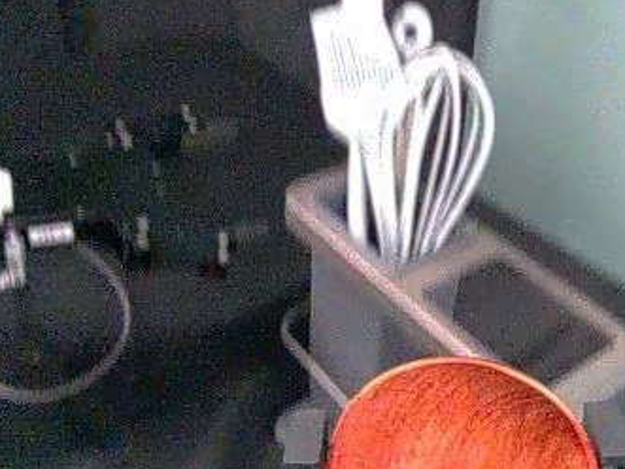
Which one is deeper in the image, the surface at x=146, y=161 or the surface at x=608, y=103? Tell me briefly.
Looks like the surface at x=608, y=103.
how much further is the surface at x=218, y=61 than the surface at x=463, y=297 from the cam
Tell me briefly.
0.56 metres more distance.
What is the depth value of the surface at x=622, y=53? Tell me briefly.
Depth: 0.78 metres.
In this picture, how far from the camera is the surface at x=85, y=328? Tell me briefly.
Its depth is about 0.49 metres.
